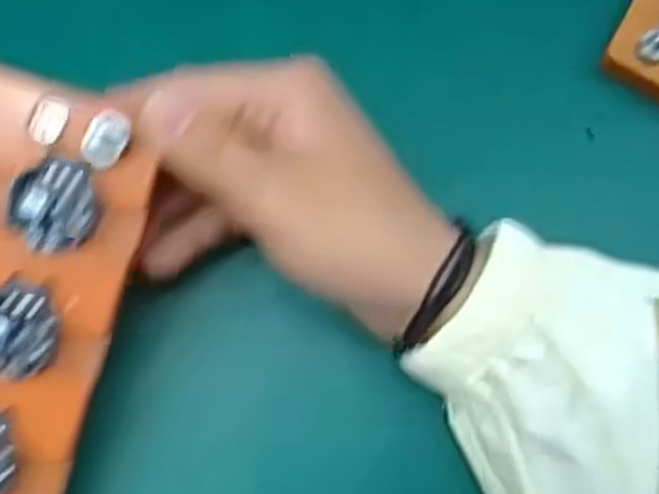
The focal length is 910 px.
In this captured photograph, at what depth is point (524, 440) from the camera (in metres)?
0.281

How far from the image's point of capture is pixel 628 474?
10.63 inches

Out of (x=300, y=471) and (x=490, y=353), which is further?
(x=300, y=471)

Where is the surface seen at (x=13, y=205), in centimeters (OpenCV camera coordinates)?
(-9.4, -1.3, 28.9)

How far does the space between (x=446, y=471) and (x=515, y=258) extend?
0.084 metres

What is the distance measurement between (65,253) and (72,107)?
4.5 centimetres

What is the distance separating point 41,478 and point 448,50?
0.819ft

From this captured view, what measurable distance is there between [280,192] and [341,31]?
0.184 m

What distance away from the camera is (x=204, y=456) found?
334mm

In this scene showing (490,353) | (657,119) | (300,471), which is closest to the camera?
(490,353)

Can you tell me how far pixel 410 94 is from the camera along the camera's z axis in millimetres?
433

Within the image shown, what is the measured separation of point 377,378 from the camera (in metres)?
0.329

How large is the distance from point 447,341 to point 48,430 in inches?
4.93

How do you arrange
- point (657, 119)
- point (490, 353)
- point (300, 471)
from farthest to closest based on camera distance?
point (657, 119)
point (300, 471)
point (490, 353)

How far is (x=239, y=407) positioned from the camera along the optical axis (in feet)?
1.104

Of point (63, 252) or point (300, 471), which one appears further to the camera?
point (300, 471)

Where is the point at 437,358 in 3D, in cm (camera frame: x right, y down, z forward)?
(3.5, 3.5, 28.7)

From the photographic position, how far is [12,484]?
295mm

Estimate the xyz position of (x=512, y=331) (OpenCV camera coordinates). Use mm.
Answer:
(56, 26, 276)

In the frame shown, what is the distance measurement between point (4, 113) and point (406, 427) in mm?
167

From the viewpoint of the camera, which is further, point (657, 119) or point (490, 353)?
point (657, 119)

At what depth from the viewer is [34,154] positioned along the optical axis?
0.956 feet

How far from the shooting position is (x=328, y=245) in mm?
272
